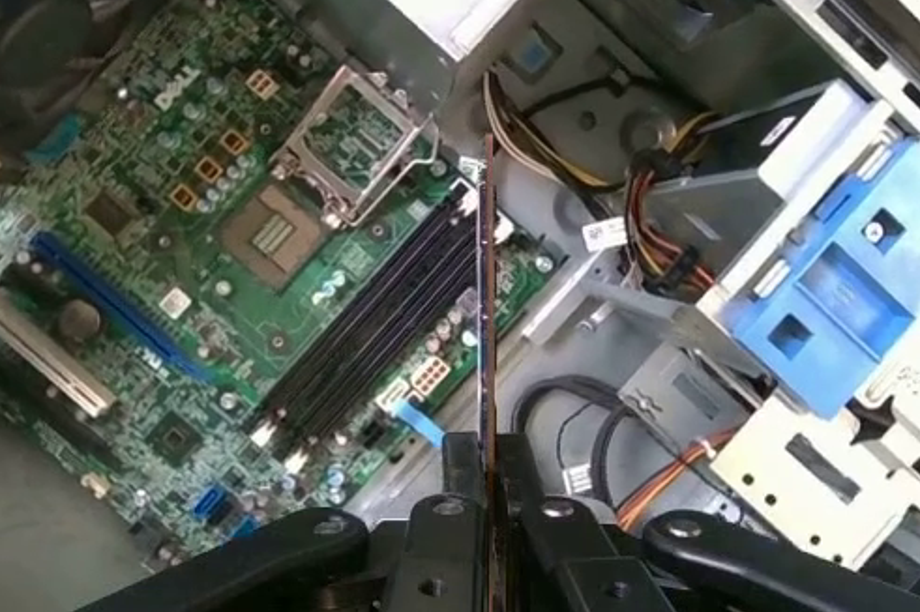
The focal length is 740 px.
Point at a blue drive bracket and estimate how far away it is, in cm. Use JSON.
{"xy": [879, 247], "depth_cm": 22.9}
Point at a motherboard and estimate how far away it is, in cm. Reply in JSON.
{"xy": [222, 319], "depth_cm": 36.9}
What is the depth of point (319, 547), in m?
0.105
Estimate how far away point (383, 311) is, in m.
0.365
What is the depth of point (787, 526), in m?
0.235
